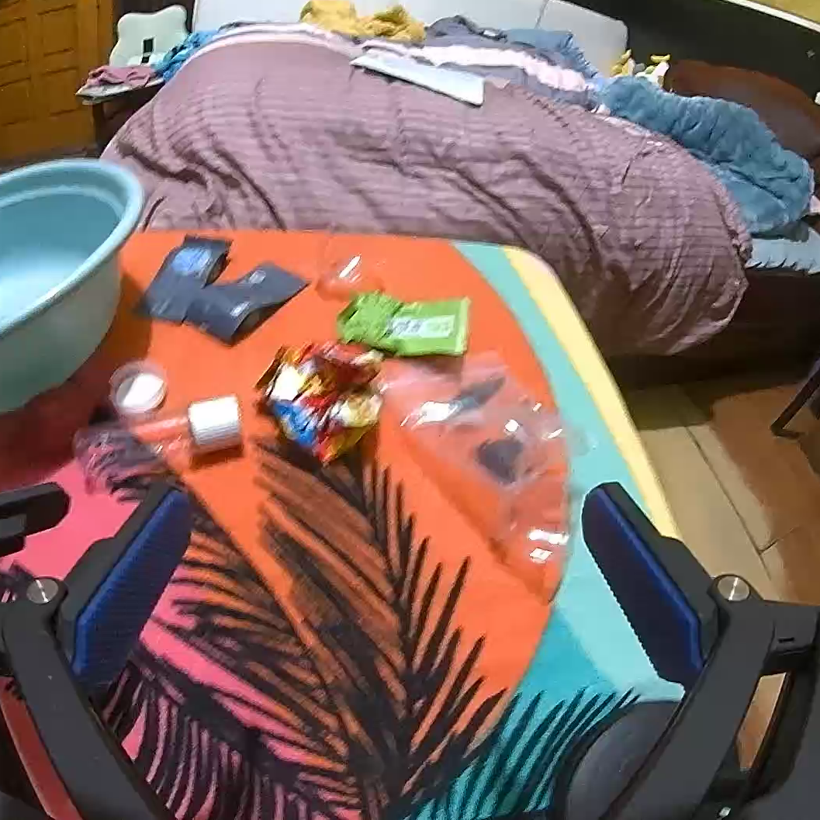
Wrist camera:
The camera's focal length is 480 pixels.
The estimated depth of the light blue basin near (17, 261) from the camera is 35.1 cm.
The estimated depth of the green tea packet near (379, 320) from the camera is 35.0 cm.
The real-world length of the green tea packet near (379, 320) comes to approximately 9.5 cm.
